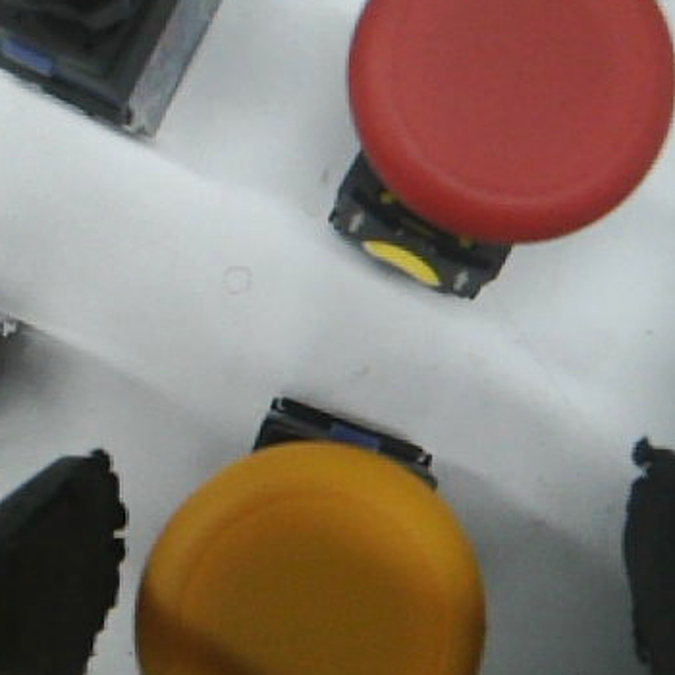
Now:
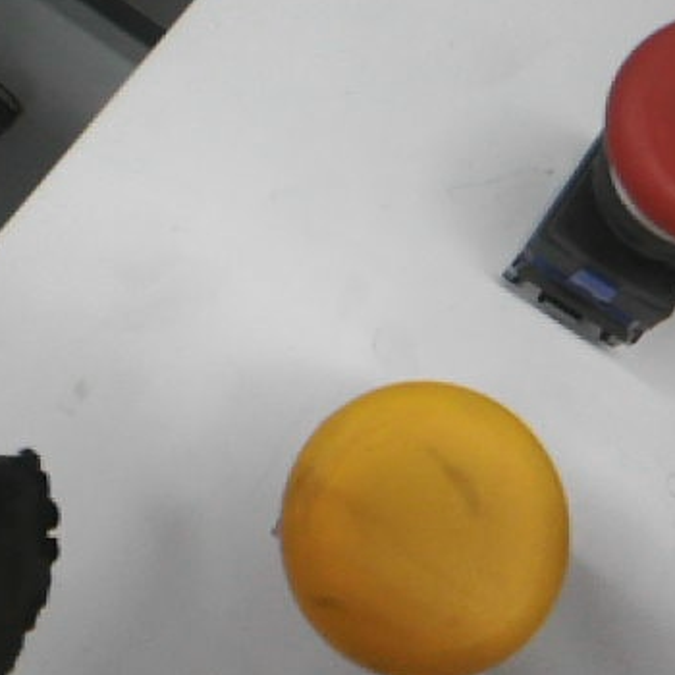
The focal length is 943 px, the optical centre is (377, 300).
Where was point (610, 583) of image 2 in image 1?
[166, 394]
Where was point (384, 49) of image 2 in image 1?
out of view
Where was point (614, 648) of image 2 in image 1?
[174, 461]
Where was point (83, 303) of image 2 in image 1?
out of view
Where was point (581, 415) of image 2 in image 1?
[121, 218]
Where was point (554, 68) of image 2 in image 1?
out of view
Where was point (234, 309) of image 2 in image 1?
out of view
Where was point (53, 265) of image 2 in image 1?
out of view
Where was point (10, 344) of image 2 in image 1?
out of view
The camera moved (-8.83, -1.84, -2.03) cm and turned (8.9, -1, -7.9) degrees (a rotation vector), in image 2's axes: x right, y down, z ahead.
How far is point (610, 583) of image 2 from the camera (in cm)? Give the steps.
In image 1: (166, 394)
Lens distortion: small
Without the rotation = (166, 394) rotated by (-8.9, 1, 7.9) degrees = (157, 514)
Parallax in x = 157 - 610 = -453 px
Pixels from centre = 157 - 377 = -220 px
Depth = (focal length * move right - pixels from centre * move ahead) / parallax = (943 * (-8.83) - (-220) * (-2.03)) / (-453) = (-8326.69 - 446.6) / (-453) = -8773.29 / (-453) = 19.4 cm
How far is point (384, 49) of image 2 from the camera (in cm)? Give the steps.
In image 1: out of view, so can't triangulate
Estimated depth: about 21.8 cm
